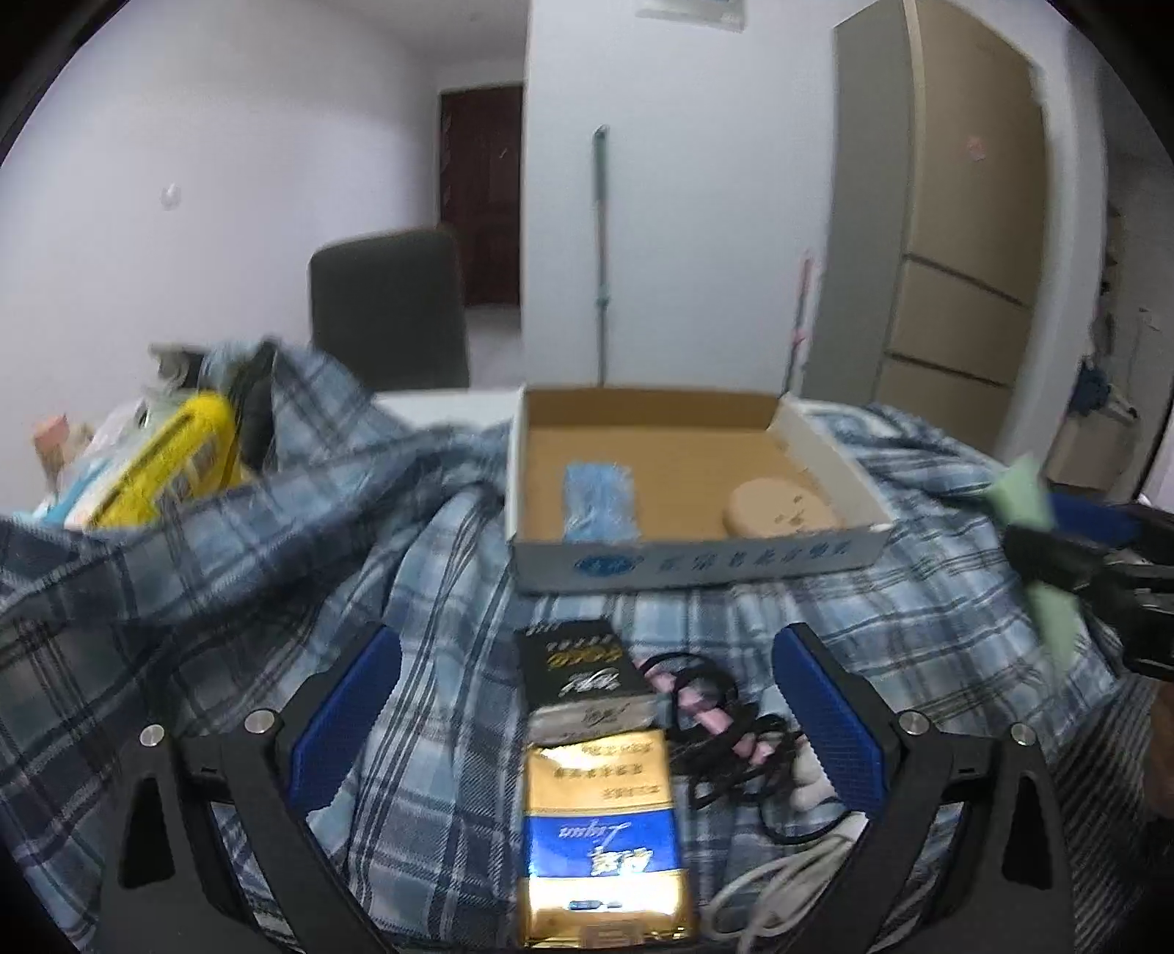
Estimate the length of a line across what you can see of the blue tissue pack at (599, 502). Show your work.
Physical size ≈ 4.2 cm
Endpoints: (562, 502), (634, 503)
Size in the image = √((634 − 562)² + (503 − 502)²) = 72 px
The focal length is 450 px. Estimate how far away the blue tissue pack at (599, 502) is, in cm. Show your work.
Depth = focal length × physical size ÷ size in the image = 450 × 4.2 ÷ 72 = 26.2 cm
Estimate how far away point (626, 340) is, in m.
1.378
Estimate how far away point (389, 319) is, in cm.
88.0
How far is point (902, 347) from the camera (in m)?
0.838
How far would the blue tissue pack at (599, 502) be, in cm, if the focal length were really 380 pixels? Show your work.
Depth = focal length × physical size ÷ size in the image = 380 × 4.2 ÷ 72 = 22.2 cm
